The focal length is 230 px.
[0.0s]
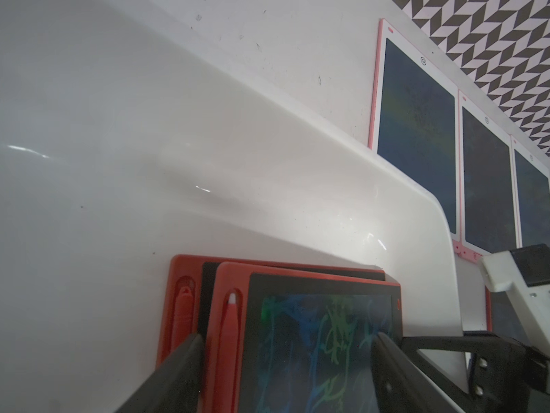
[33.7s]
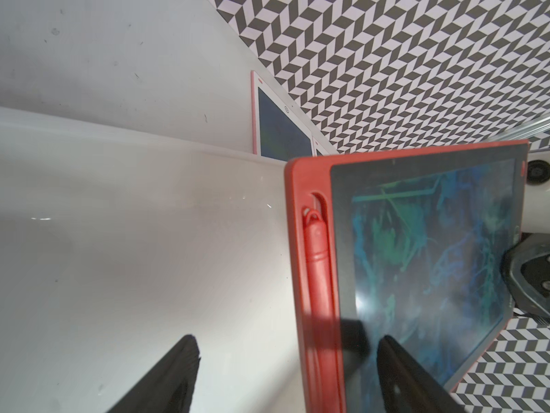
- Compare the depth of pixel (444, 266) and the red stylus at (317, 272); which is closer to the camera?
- the red stylus at (317, 272)
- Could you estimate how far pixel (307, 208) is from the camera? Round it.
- around 0.08 m
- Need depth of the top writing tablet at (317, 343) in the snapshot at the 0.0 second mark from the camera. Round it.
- around 0.13 m
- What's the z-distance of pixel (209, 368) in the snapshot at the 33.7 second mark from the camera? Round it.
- around 0.21 m
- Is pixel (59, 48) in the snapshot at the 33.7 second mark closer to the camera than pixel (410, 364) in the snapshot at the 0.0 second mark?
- no
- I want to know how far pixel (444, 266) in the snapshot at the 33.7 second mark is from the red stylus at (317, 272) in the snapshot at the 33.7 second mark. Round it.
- around 0.10 m
